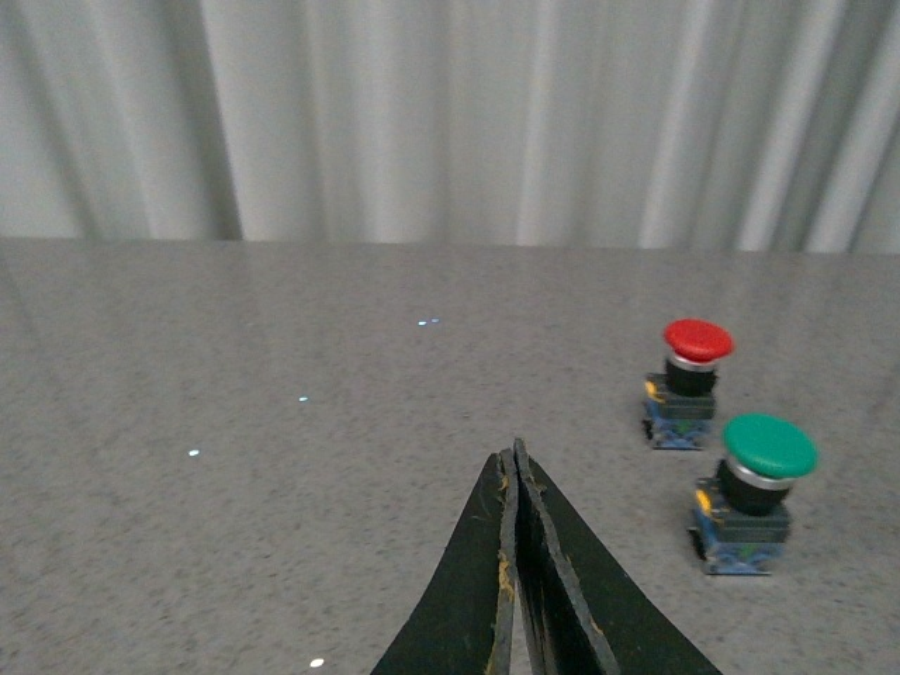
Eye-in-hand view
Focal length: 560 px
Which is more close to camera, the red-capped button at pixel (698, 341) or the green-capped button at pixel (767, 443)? The green-capped button.
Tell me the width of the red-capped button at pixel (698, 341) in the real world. 3.7 cm.
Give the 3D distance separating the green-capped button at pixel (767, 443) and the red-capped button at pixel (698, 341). 8.9 cm.
